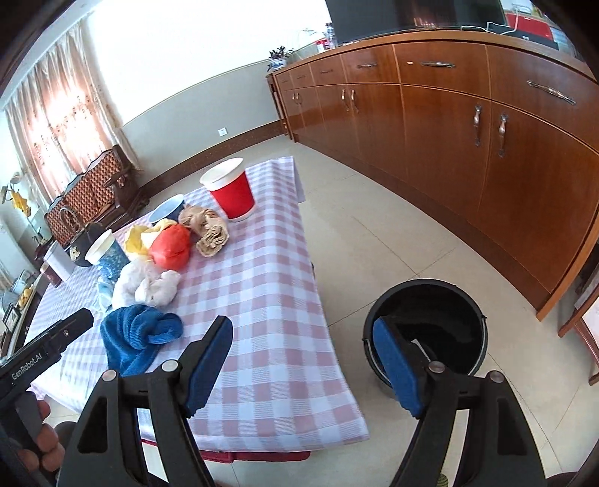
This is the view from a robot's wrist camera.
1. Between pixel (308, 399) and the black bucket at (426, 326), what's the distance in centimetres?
47.3cm
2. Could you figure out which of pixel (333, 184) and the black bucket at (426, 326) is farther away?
Pixel (333, 184)
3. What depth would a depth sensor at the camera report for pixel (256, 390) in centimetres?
15.5cm
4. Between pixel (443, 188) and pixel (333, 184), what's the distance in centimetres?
69.0cm
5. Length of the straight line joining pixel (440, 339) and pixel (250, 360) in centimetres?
51.1cm
